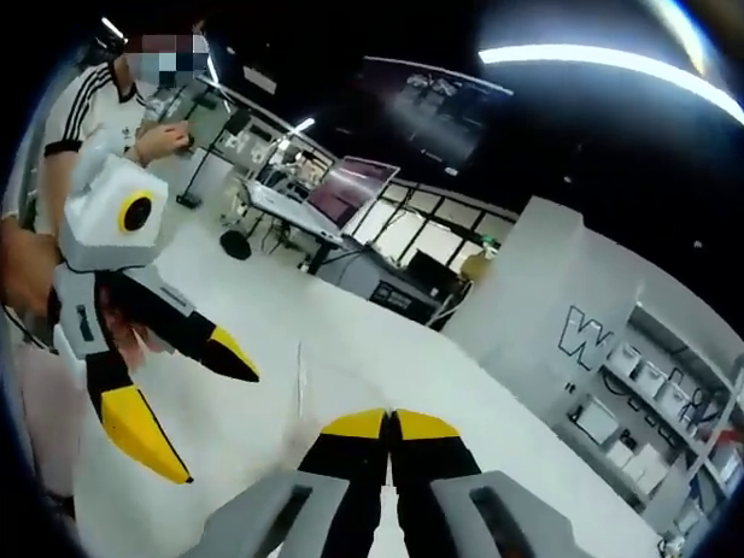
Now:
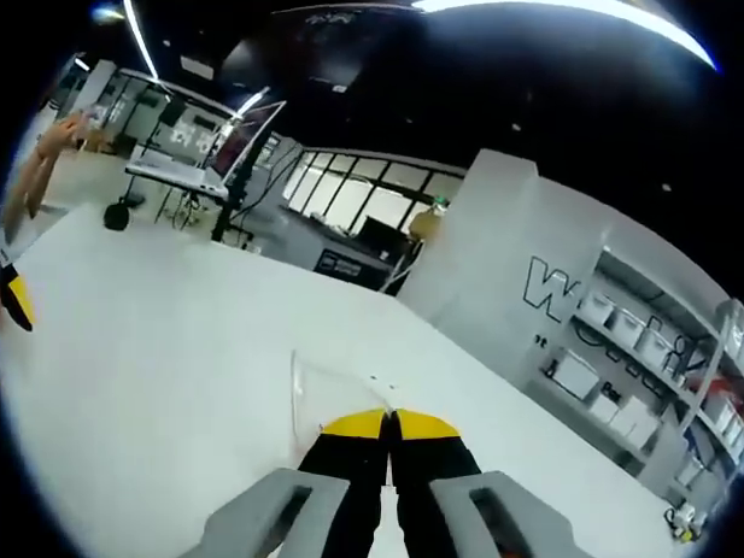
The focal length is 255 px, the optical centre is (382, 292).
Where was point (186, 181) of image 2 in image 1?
[306, 224]
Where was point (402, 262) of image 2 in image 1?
[449, 300]
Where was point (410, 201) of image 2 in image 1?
[461, 240]
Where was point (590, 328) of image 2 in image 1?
[616, 378]
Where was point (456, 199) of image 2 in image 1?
[506, 244]
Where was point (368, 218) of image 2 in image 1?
[418, 251]
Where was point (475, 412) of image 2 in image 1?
[522, 441]
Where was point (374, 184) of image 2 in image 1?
[426, 218]
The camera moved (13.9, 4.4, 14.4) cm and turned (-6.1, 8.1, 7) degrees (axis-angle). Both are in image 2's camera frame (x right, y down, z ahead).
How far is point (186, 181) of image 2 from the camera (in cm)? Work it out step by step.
Match in image 1: (306, 224)
Lens distortion: too large to triangulate
Estimated depth ≈ 37.8 cm
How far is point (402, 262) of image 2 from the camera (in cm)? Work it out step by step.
Match in image 1: (449, 300)
Lens distortion: small
Without the rotation = (449, 300) rotated by (6.1, -8.1, -7) degrees = (411, 267)
Disparity in x = 411 - 402 = 9 px, too small to triangulate
Estimated depth ≈ 275.6 cm
